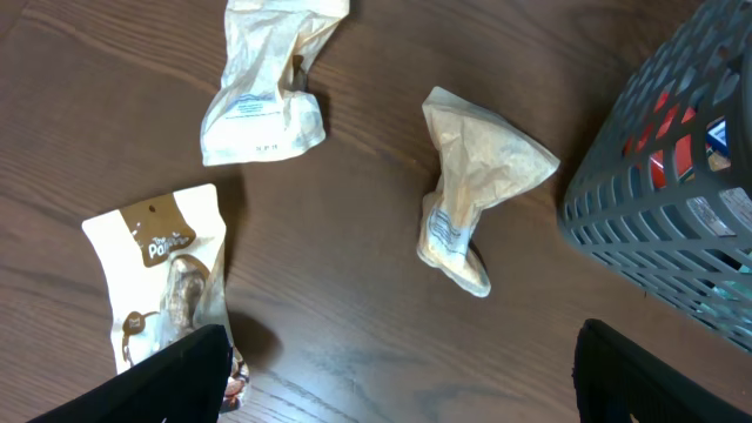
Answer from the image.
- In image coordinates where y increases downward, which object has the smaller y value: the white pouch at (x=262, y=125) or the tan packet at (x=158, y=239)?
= the white pouch
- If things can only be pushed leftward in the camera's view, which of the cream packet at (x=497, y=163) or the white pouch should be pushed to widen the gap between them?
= the white pouch
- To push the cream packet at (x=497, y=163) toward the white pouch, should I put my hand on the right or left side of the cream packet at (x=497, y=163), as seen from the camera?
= right
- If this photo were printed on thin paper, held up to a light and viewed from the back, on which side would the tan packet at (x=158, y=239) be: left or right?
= right
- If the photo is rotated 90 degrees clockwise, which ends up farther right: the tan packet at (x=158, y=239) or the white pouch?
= the white pouch
